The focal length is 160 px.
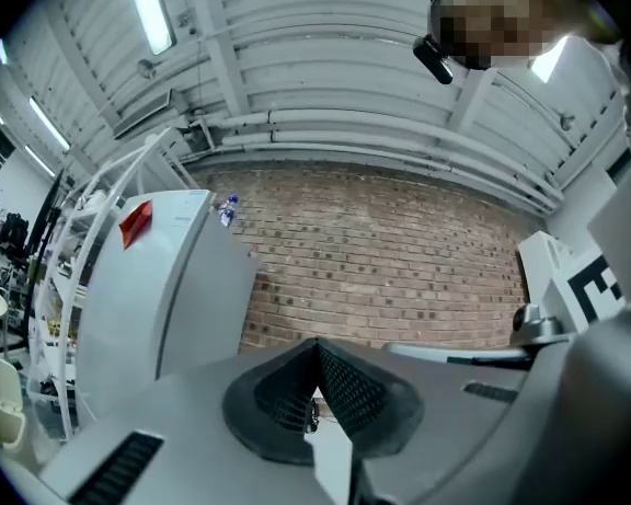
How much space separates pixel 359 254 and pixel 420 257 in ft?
1.336

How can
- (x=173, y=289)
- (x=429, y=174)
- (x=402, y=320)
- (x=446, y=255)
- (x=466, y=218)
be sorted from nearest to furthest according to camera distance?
1. (x=173, y=289)
2. (x=402, y=320)
3. (x=446, y=255)
4. (x=466, y=218)
5. (x=429, y=174)

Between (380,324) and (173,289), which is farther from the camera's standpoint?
(380,324)

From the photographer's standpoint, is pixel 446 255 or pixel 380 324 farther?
pixel 446 255

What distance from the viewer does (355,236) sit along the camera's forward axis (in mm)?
1070

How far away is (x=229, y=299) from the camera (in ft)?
2.160

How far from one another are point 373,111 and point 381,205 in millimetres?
953

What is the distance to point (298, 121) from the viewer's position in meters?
1.095

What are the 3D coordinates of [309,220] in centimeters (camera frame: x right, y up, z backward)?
(-4.1, 22.0, -113.8)

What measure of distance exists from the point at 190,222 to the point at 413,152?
1.573 m

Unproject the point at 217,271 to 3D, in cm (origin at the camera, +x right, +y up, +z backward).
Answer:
(-36.3, -6.8, -56.3)

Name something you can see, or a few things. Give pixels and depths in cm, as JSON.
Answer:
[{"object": "brick wall", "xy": [399, 254], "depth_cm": 99.8}]

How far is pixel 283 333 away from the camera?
32.96 inches

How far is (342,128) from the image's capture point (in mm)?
1229

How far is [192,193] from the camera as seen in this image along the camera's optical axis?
0.453m

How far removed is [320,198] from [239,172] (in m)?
0.878

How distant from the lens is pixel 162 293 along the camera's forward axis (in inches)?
12.78

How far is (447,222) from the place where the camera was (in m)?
1.091
